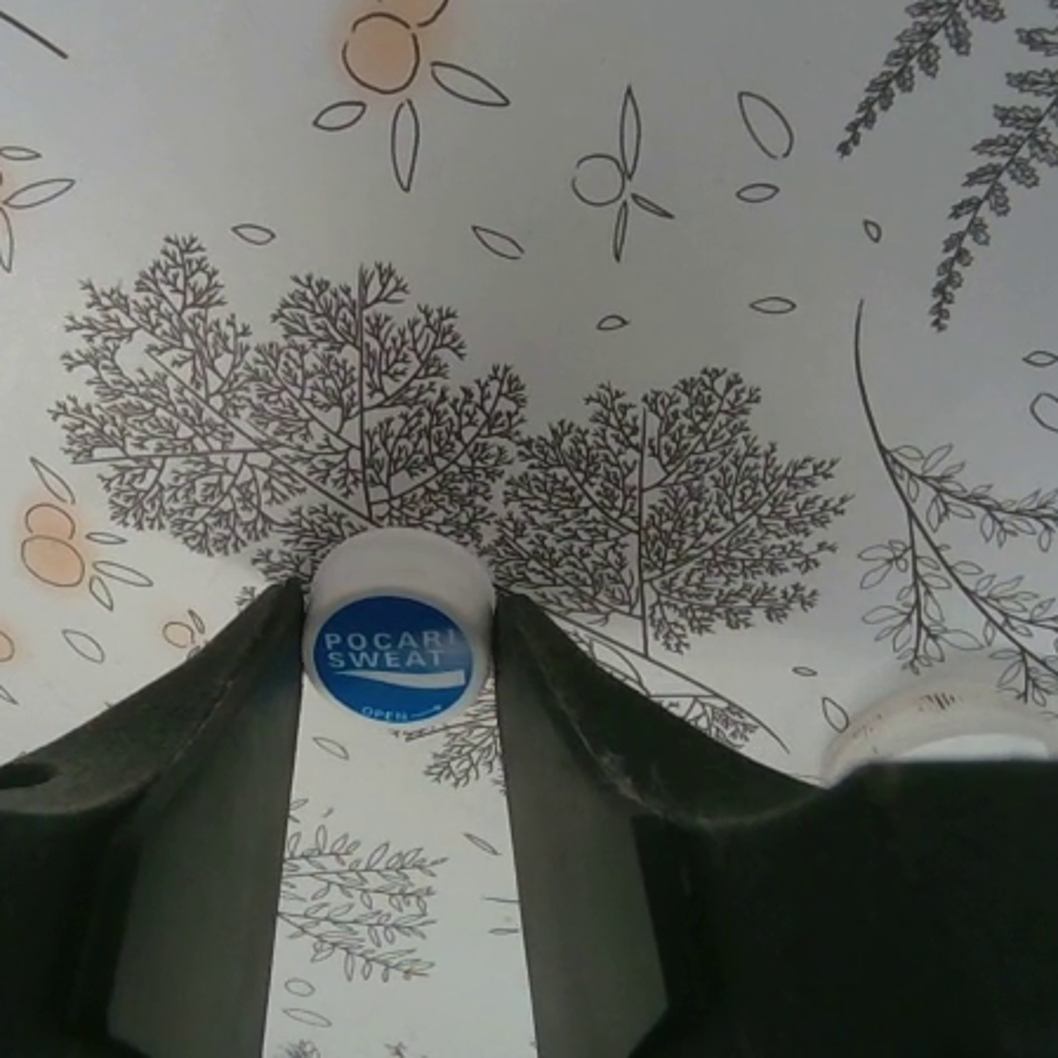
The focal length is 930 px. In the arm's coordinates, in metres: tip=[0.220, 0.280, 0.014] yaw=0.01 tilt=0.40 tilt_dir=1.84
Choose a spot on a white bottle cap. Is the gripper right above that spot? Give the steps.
White bottle cap: at (394, 653)
Where the gripper would land: (396, 607)
Gap right in the picture ≈ 0.002 m
Gap up in the picture ≈ 0.001 m
Picture right, in the arm's axes = (cos(yaw), sin(yaw)) = (cos(0.01), sin(0.01)) = (1.000, 0.010)
Picture up, in the arm's axes = (-sin(yaw), cos(yaw)) = (-0.010, 1.000)
Move = gap right × picture right + gap up × picture up = 0.002 × (1.000, 0.010) + 0.001 × (-0.010, 1.000) = (0.002, 0.001) m
New position = tip + move = (0.220, 0.280) + (0.002, 0.001) = (0.222, 0.281) m
Distance to move = √(0.002² + 0.001²) = 0.002 m
Lined up (within 0.02 m)? 0.002 < 0.02, so yes
